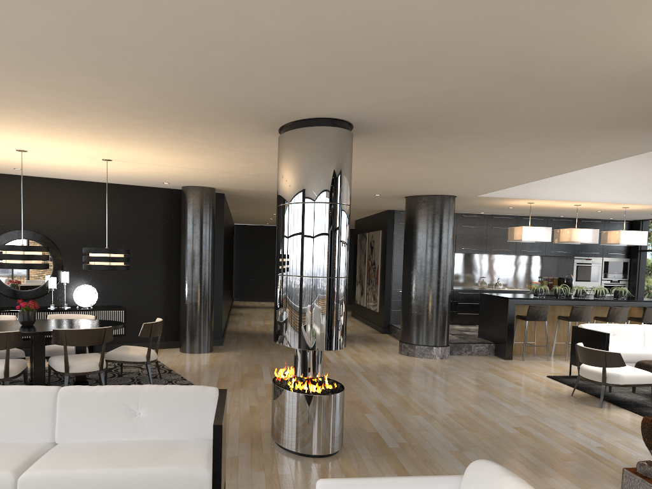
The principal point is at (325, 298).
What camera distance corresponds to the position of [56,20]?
2687 mm

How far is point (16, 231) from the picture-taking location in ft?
27.5

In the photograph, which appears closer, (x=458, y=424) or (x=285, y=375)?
(x=285, y=375)

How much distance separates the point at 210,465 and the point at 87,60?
7.90ft

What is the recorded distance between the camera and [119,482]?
9.45 feet

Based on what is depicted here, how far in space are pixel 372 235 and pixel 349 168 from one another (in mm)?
9108

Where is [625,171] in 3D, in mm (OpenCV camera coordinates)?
(5143, -2176, 9649)

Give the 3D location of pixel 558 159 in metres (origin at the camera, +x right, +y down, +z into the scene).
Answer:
(2.41, -1.44, 5.84)

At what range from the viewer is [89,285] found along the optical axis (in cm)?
857

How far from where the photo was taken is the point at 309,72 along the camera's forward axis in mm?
3333

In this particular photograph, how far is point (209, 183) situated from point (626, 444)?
21.6 feet

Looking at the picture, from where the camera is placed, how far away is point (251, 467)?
14.4 feet

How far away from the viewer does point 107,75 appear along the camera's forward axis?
138 inches

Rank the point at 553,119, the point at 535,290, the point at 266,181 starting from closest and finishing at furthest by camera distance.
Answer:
the point at 553,119 → the point at 266,181 → the point at 535,290

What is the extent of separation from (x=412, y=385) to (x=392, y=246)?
5.45 metres

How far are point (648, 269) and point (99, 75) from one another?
12.7 metres

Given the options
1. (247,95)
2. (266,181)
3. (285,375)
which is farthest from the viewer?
(266,181)

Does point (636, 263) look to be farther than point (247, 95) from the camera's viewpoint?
Yes

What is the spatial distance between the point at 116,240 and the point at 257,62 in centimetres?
669

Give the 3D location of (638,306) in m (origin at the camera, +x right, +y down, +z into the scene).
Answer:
(5.49, 0.14, 9.86)

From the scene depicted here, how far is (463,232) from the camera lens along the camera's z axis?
12.5 metres

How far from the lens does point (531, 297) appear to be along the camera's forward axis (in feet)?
31.8

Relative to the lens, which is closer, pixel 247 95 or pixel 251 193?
pixel 247 95
